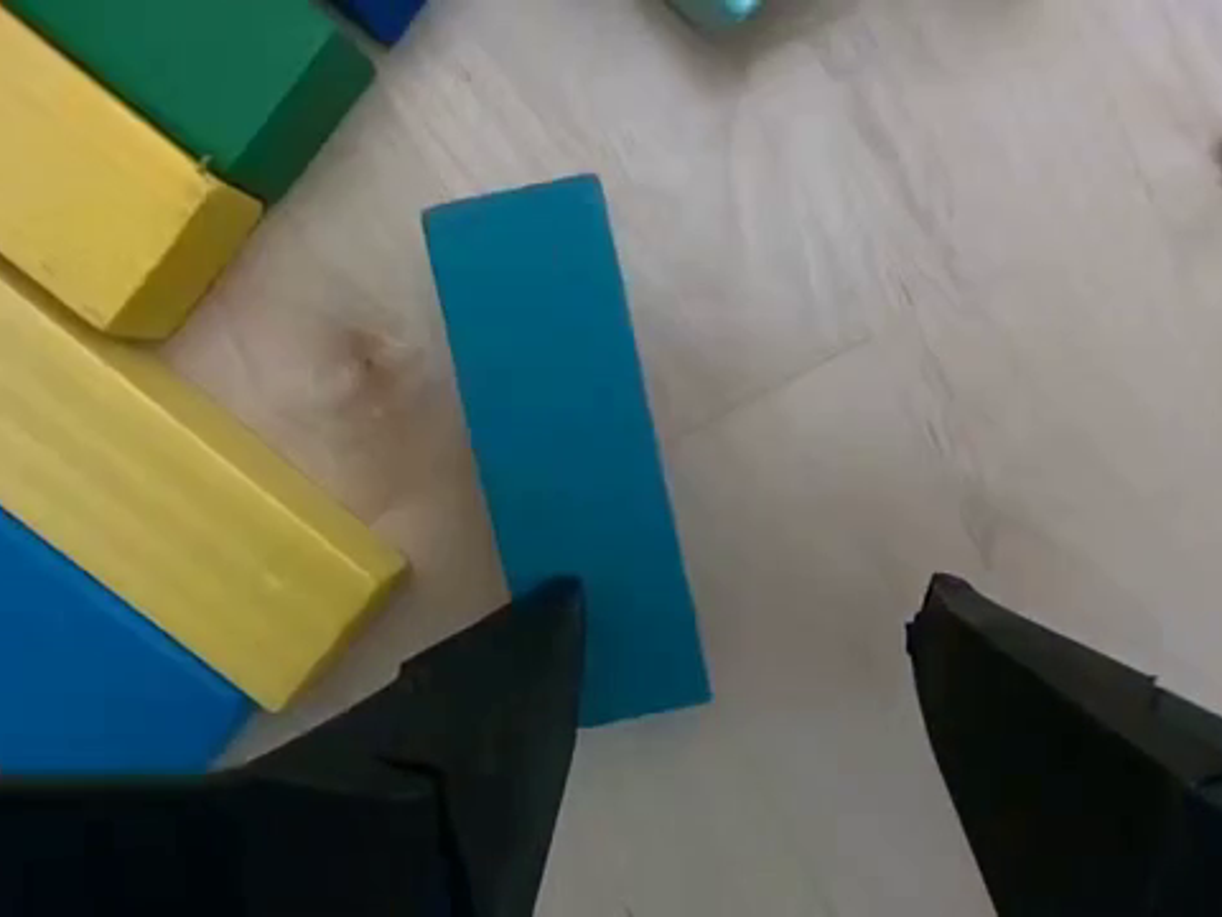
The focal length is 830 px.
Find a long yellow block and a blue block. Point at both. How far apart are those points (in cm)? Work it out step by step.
Long yellow block: pixel (49, 408), depth ≈ 10.7 cm
Blue block: pixel (3, 645), depth ≈ 11.1 cm
Gap in the image plane ≈ 3.3 cm
Depth gap = 11.1 - 10.7 = 0.4 cm
Distance = sqrt(gap in the image plane^2 + depth gap^2) = sqrt(3.3^2 + 0.4^2) = 3.3 cm
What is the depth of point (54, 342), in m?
0.11
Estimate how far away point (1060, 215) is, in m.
0.12
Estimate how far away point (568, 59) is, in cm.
11.9
